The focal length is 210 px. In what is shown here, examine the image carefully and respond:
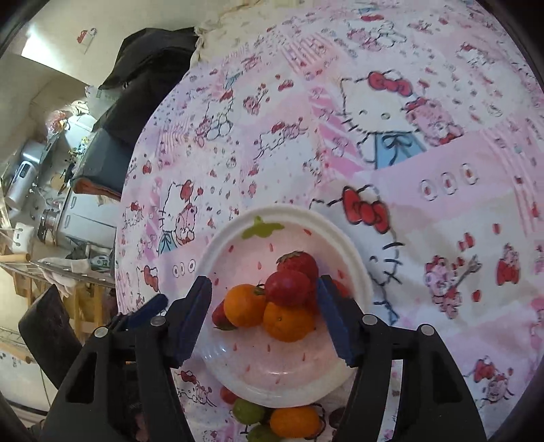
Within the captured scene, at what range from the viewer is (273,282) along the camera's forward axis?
0.497 ft

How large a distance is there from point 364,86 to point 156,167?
39.7cm

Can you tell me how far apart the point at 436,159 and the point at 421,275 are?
3.72 inches

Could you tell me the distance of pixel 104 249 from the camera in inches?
75.50

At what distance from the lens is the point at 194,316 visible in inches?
3.46

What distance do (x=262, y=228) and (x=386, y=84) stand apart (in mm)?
215

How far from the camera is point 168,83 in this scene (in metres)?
0.705

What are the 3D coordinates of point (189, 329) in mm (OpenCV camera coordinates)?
(-33, 46, 81)

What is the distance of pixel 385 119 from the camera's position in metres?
0.158

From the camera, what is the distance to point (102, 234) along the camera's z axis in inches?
76.93

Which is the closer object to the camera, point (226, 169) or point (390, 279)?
point (390, 279)

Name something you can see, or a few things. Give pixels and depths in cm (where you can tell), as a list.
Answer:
- piled oranges [287, 321]: 15.3 cm
- green fruit [248, 411]

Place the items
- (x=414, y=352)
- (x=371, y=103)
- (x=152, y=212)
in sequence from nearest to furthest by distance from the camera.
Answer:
(x=414, y=352)
(x=371, y=103)
(x=152, y=212)

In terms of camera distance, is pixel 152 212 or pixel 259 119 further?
pixel 152 212

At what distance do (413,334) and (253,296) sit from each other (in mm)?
138

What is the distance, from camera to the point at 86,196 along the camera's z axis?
1.833 meters

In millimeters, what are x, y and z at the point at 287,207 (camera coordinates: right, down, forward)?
(22, -17, 193)

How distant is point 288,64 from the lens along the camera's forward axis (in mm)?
272
